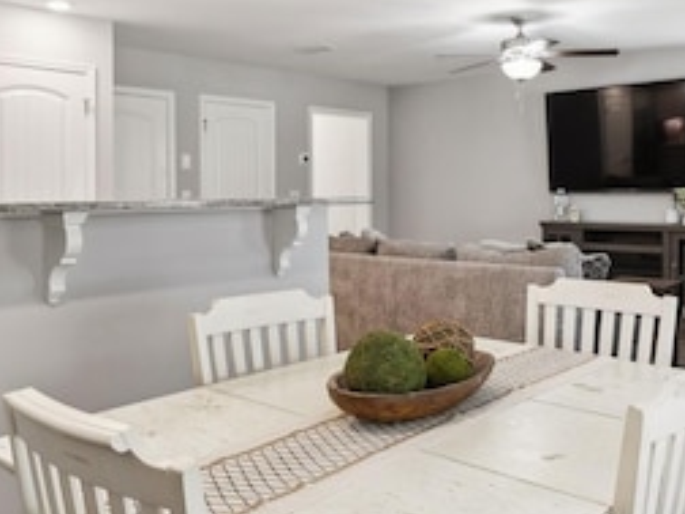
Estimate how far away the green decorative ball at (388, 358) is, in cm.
163.1
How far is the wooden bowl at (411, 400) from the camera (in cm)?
160.6
